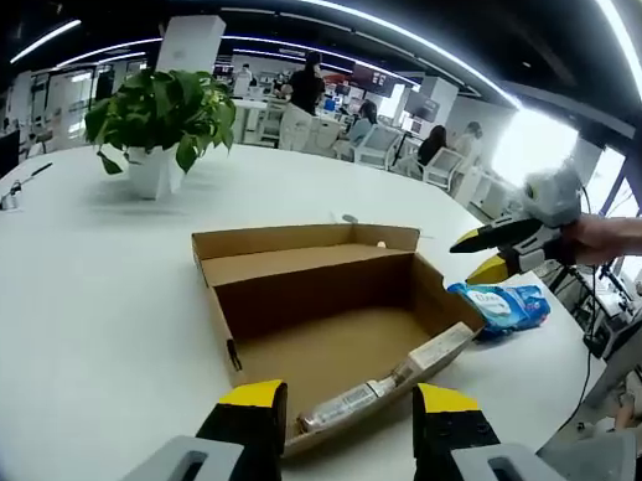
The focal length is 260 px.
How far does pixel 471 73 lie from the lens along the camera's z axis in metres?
3.33

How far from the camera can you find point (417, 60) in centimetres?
406.6

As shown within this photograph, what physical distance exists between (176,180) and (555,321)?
1.03 m

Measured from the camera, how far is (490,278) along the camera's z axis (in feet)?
0.79

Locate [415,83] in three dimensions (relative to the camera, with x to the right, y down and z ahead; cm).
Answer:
(210.2, -379.1, 510.0)

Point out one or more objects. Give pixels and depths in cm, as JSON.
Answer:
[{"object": "brown cardboard shoe box", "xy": [314, 357], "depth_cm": 27.9}, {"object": "soft blue packet", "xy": [502, 308], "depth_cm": 38.2}, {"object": "potted plant", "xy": [162, 122], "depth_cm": 37.9}]

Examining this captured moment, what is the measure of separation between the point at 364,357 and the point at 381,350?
0.090 feet

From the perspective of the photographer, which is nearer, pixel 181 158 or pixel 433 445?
pixel 433 445

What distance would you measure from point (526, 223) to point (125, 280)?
553 millimetres

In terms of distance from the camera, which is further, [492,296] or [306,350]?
[492,296]

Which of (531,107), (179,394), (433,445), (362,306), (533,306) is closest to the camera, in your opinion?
(433,445)

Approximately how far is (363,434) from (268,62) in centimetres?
675.5

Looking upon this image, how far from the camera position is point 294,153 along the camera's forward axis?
3.413 ft

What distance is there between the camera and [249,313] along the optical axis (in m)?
0.27

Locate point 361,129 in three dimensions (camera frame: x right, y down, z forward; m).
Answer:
(0.397, -1.180, 2.566)

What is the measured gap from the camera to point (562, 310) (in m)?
0.52

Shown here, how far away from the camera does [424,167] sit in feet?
9.05

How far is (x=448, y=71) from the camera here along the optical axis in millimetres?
3984
